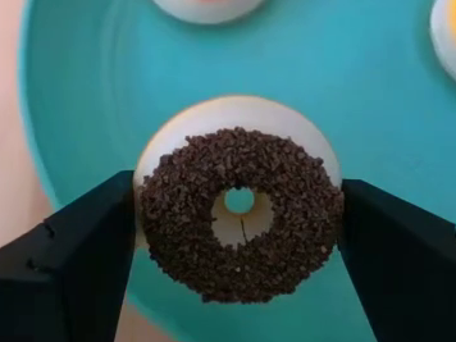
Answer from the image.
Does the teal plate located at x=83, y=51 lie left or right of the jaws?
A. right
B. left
B.
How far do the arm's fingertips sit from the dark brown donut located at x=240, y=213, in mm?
12 millimetres
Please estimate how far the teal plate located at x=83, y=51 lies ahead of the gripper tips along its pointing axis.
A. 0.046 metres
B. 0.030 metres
A.
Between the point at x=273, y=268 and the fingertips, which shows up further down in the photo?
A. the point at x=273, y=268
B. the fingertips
A.
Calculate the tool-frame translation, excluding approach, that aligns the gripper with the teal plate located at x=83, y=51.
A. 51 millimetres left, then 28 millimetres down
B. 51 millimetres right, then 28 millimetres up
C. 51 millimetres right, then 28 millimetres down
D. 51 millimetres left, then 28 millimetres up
D.
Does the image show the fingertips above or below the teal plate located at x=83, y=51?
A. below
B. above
A.
